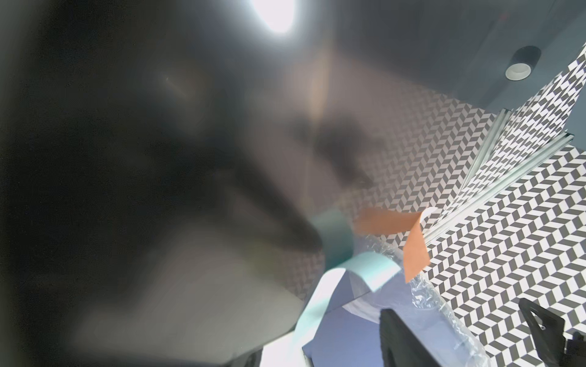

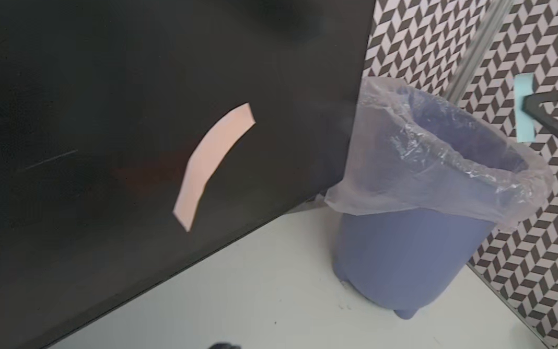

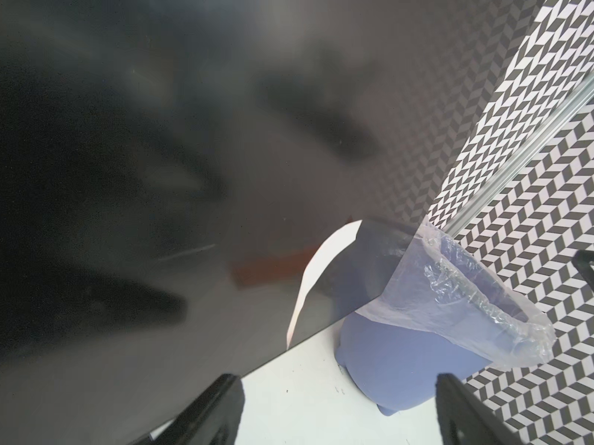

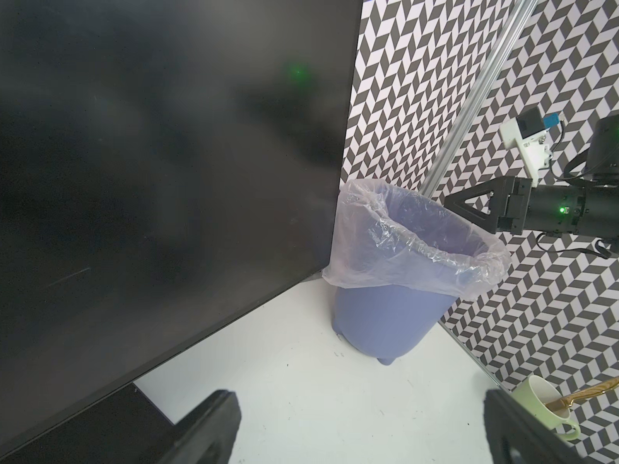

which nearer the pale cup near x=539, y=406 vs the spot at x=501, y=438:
The spot at x=501, y=438
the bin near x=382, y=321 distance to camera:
431 mm
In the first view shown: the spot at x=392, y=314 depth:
79 mm
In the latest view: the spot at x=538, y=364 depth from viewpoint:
576 mm
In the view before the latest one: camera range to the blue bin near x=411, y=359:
346 mm
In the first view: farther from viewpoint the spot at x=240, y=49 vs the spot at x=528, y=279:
The spot at x=528, y=279
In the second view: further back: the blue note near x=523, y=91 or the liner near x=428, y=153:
The liner
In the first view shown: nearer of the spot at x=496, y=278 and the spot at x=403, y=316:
The spot at x=403, y=316
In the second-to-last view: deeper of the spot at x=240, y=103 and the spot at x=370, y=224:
The spot at x=370, y=224
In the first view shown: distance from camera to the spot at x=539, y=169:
649 mm
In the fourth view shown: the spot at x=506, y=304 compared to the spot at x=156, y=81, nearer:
The spot at x=156, y=81
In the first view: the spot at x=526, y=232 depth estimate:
593 mm
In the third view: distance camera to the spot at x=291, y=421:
343 mm
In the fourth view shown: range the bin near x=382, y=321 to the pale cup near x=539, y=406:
336 mm
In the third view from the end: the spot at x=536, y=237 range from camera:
662 mm
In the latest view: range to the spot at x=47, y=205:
132 mm
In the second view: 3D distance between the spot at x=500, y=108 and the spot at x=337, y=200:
515 mm
